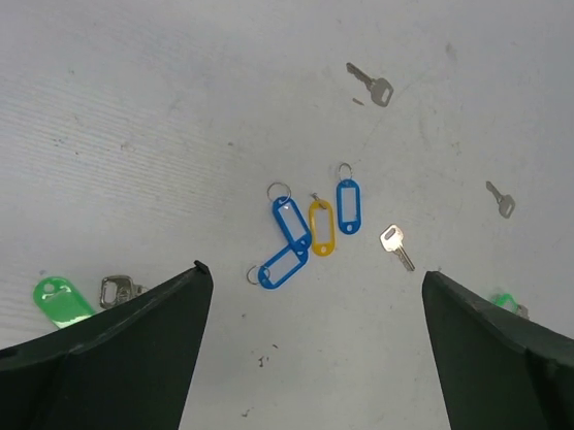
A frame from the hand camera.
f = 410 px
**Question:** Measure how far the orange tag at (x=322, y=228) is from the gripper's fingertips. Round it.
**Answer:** ~8 inches

